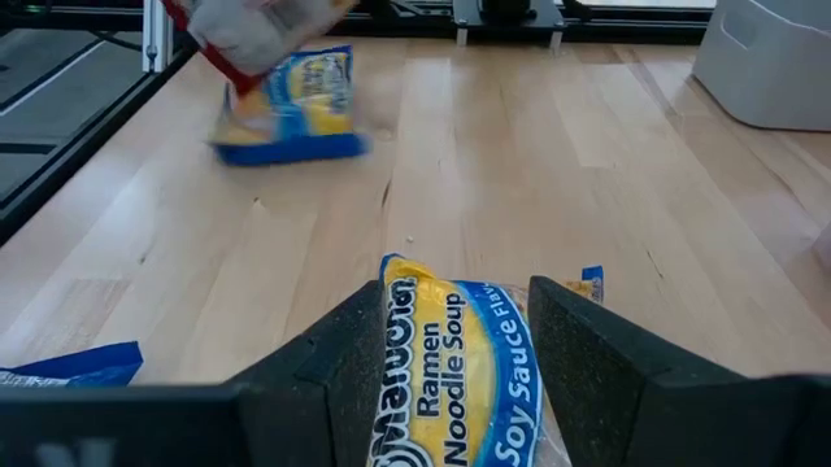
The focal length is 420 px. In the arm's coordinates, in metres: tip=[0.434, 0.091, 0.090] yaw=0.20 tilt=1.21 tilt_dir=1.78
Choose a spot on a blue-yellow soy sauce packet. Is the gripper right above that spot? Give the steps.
Blue-yellow soy sauce packet: pixel (447, 350)
Where the gripper would land: (444, 416)
Gap right in the picture ~ 0.002 m
Gap up in the picture ~ 0.025 m
Picture right, in the arm's axes = (cos(yaw), sin(yaw)) = (cos(0.20), sin(0.20)) = (0.980, 0.199)
Picture up, in the arm's axes = (-sin(yaw), cos(yaw)) = (-0.199, 0.980)
Move = gap right * picture right + gap up * picture up = 0.002 * (0.980, 0.199) + 0.025 * (-0.199, 0.980) = (-0.003, 0.025) m
New position = tip + move = (0.434, 0.091) + (-0.003, 0.025) = (0.431, 0.116) m
Length of the move = sqrt((-0.003)**2 + 0.025**2) = 0.025 m
Lined up (within 0.02 m)? 0.025 >= 0.02, so no
